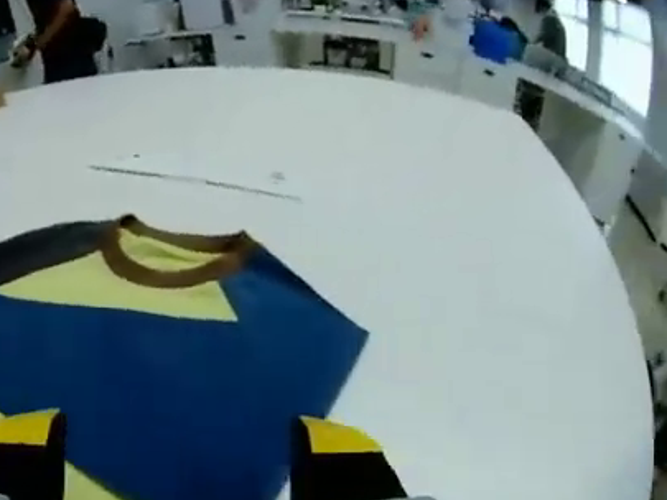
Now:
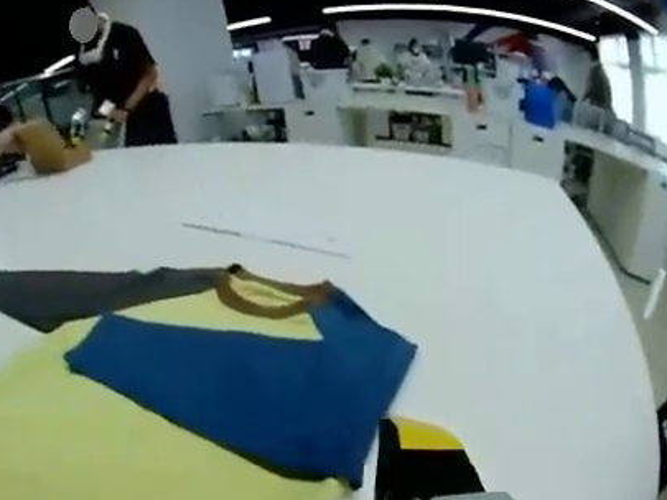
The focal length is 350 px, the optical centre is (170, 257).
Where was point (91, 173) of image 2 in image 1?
[2, 117]
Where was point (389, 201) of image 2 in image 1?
[336, 126]
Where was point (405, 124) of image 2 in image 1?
[341, 50]
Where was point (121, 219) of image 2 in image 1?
[20, 167]
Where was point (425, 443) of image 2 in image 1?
on the gripper
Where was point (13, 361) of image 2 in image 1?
out of view
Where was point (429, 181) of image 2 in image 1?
[380, 105]
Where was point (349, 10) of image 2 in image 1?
out of view
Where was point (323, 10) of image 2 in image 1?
out of view
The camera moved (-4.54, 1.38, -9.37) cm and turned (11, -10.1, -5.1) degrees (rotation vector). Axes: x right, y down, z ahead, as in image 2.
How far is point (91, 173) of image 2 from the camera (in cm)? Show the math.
Match in image 1: (2, 117)
Lens distortion: too large to triangulate
Estimated depth ≈ 119.6 cm
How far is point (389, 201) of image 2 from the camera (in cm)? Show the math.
Match in image 1: (336, 126)
Lens distortion: too large to triangulate
Estimated depth ≈ 52.6 cm
